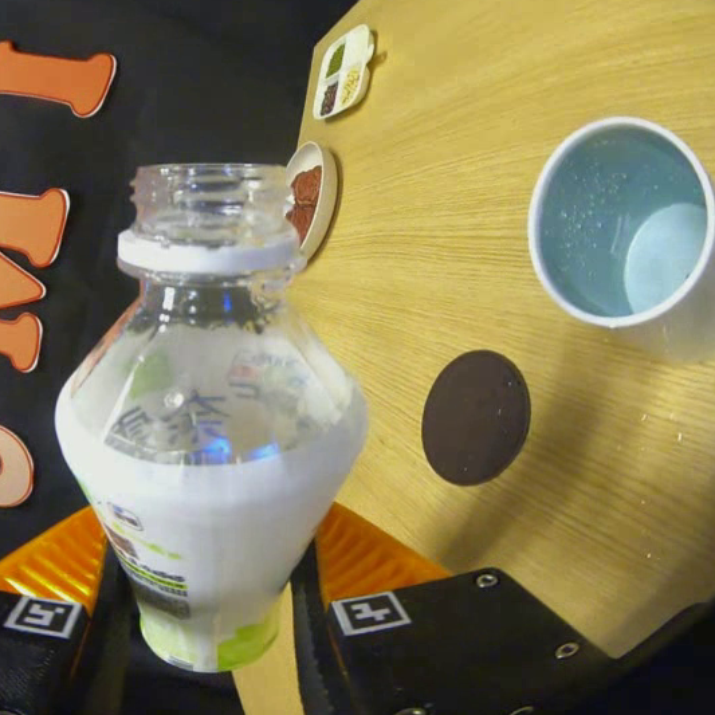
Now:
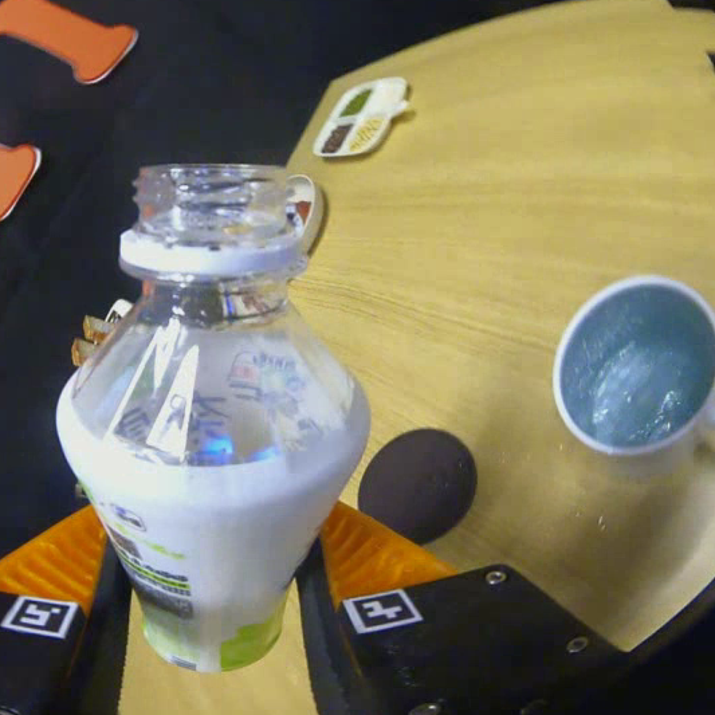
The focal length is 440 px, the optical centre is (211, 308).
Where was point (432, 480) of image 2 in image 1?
[487, 406]
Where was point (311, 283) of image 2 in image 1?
[341, 241]
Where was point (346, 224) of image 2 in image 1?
[359, 175]
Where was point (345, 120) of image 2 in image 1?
[331, 79]
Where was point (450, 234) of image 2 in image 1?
[445, 156]
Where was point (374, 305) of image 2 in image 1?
[400, 245]
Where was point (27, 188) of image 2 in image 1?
[66, 228]
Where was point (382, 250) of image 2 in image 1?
[393, 191]
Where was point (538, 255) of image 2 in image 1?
[528, 149]
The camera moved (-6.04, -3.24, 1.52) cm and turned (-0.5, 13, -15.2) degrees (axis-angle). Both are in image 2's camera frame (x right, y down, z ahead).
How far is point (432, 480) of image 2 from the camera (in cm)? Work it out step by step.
Match in image 1: (487, 406)
Lens distortion: too large to triangulate
Depth ~ 27.7 cm
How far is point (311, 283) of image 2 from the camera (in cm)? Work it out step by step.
Match in image 1: (341, 241)
Lens distortion: too large to triangulate
Depth ~ 52.8 cm
